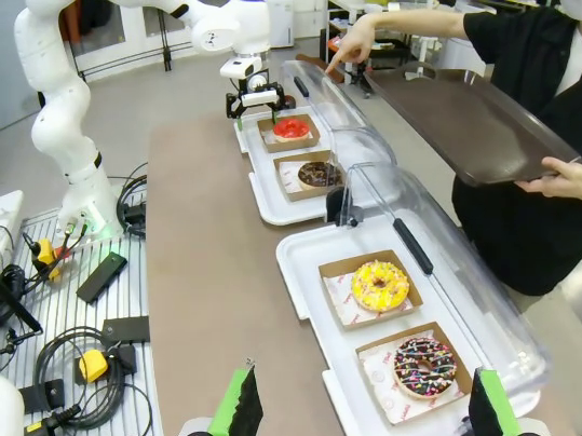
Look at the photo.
<question>How far apart, point to point, are the cardboard tray near (343, 267) and the chocolate donut near (423, 362) (inches)?</question>
<answer>They're about 8.8 inches apart.</answer>
<question>I'm wondering whether the chocolate donut near (423, 362) is less wide than 5.7 inches.</question>
<answer>Yes</answer>
<question>How far from the camera would you say the cardboard tray near (343, 267) is (inches)?</question>
<answer>Estimated at 26.8 inches.</answer>
